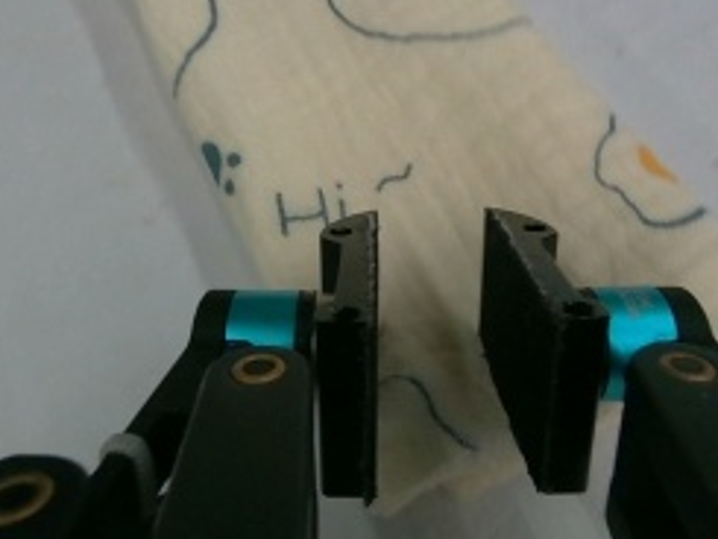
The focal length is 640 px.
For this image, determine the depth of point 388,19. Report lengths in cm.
15.0 cm

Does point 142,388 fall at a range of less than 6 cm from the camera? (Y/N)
N

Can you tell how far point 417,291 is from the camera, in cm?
10.9 cm

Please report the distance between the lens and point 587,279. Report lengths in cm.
10.2 cm

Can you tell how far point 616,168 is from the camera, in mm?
113 mm

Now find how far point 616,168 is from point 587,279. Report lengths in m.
0.025 m

